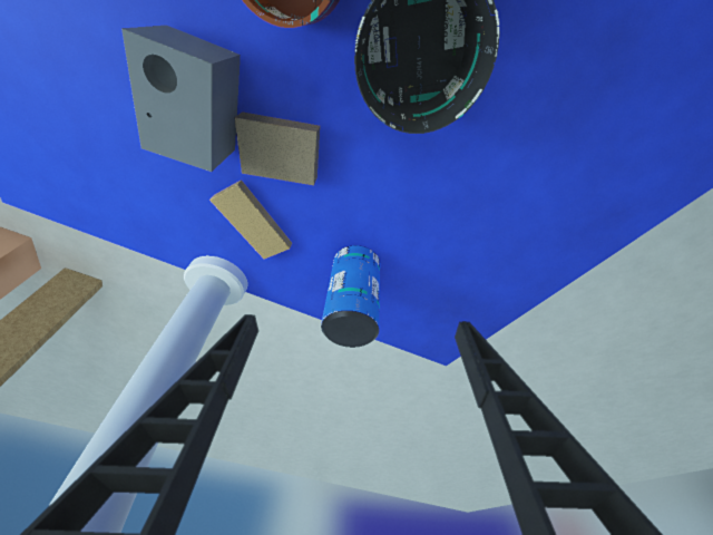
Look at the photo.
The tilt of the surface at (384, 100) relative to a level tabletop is 84 degrees.
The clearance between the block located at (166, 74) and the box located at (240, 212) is 1.3 inches.
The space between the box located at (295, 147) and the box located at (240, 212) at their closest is 0.8 inches.
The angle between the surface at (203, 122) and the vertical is 90 degrees.
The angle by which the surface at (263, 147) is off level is 0 degrees.
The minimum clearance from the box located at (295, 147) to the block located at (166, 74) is 0.2 inches.
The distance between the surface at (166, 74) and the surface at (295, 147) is 4.5 inches.
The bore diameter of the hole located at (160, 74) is 1.0 inches.
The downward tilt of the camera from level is 48 degrees.
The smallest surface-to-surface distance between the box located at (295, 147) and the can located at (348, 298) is 4.0 inches.
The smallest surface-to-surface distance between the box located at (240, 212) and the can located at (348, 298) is 2.4 inches.
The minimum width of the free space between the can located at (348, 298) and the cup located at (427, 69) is 6.6 inches.
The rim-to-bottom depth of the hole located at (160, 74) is 0.5 inches.
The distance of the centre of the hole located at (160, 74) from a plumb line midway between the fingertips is 7.1 inches.
